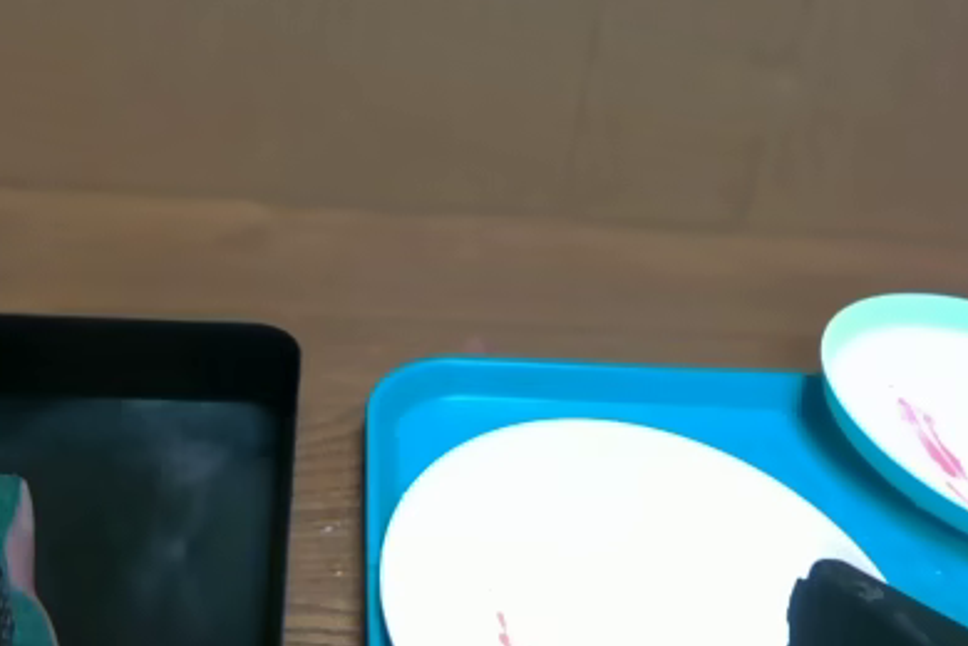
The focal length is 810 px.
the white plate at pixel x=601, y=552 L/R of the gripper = right
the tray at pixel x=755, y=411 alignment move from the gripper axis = right: 18 cm; down: 16 cm
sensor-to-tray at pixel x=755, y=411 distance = 42 cm
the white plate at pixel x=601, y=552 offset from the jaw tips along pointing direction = 17 cm
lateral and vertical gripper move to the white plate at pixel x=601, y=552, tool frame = right: 8 cm; down: 15 cm
